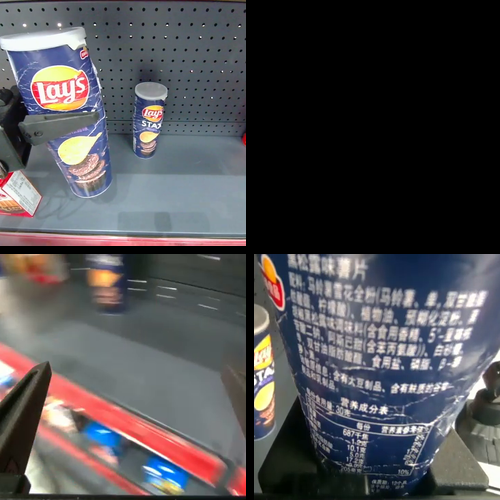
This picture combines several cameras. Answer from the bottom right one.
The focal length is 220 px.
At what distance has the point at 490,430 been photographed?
615 millimetres

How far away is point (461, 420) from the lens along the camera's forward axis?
62.3 cm

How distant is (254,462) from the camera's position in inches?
11.98

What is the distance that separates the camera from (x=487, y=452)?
56.7 cm

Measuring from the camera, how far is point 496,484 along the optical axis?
49.9 cm

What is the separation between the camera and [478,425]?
62.0cm

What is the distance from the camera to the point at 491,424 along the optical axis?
61.9 cm

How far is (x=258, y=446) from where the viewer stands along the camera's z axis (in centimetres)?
32.5
